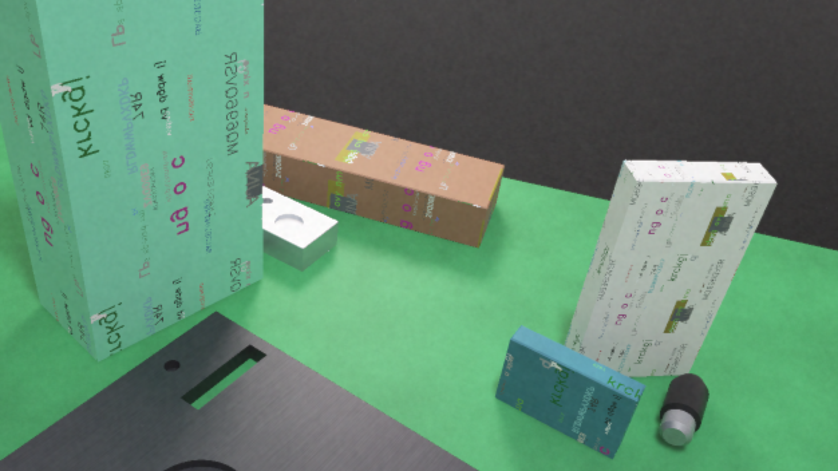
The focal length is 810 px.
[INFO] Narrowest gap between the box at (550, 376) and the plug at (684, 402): 2 centimeters
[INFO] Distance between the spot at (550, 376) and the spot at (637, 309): 6 centimeters
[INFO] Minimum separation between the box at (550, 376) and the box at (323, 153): 12 centimeters
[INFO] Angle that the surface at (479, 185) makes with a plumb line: 90 deg
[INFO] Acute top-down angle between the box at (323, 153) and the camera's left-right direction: 16 deg
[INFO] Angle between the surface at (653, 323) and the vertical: 0 deg
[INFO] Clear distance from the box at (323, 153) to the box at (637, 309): 10 centimeters
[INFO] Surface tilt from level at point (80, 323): 90 deg
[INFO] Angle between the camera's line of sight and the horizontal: 36 deg
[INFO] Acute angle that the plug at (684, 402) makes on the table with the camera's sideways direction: 63 deg
